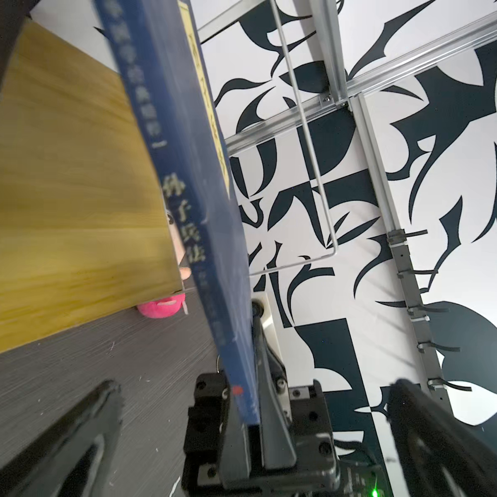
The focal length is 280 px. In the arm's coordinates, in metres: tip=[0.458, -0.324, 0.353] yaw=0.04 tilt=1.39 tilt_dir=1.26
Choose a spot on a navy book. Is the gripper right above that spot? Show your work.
Navy book: pixel (189, 194)
Spot straight below the gripper: (28, 431)
Offset right in the picture ≈ -0.056 m (measured in the arm's xy plane; from this camera angle, the point appears right of the landing spot)
Offset up in the picture ≈ 0.035 m
Picture right, in the arm's axes = (cos(yaw), sin(yaw)) = (cos(0.04), sin(0.04)) = (0.999, 0.040)
Picture up, in the arm's axes = (-sin(yaw), cos(yaw)) = (-0.040, 0.999)
Move = offset right · picture right + offset up · picture up = -0.056 · (0.999, 0.040) + 0.035 · (-0.040, 0.999) = (-0.057, 0.033) m
Target = tip + move = (0.458, -0.324) + (-0.057, 0.033) = (0.401, -0.291) m
Distance to move = √((-0.057)² + 0.033²) = 0.066 m
Lined up (within 0.02 m)? 0.066 ≥ 0.02, so no
